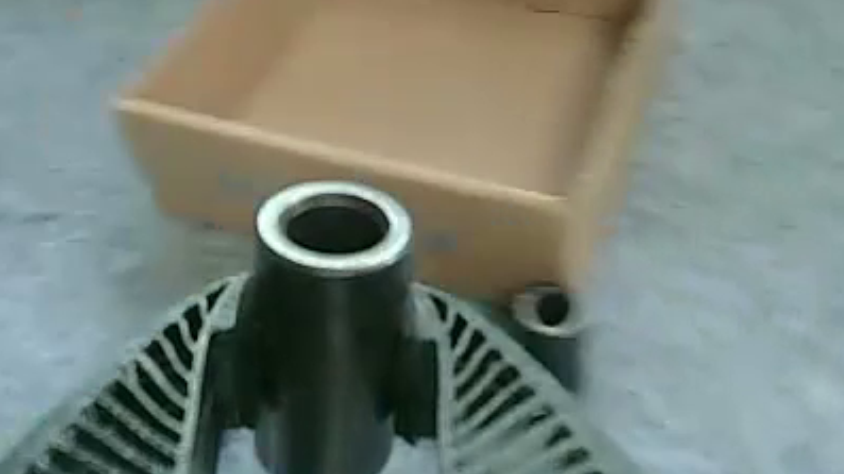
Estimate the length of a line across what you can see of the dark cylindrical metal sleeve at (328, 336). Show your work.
Physical size ≈ 1.9 cm
Endpoints: (242, 327), (398, 345)
Size in the image = √((398 - 242)² + (345 - 327)²) = 157 px
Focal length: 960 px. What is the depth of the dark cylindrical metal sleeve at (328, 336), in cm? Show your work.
Depth = focal length × physical size / size in the image = 960 × 1.9 / 157 = 11.6 cm
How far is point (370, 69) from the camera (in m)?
0.38
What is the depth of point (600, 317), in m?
0.28
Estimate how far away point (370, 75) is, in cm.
38.1
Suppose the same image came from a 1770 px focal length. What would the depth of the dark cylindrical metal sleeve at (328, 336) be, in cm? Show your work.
Depth = focal length × physical size / size in the image = 1770 × 1.9 / 157 = 21.4 cm
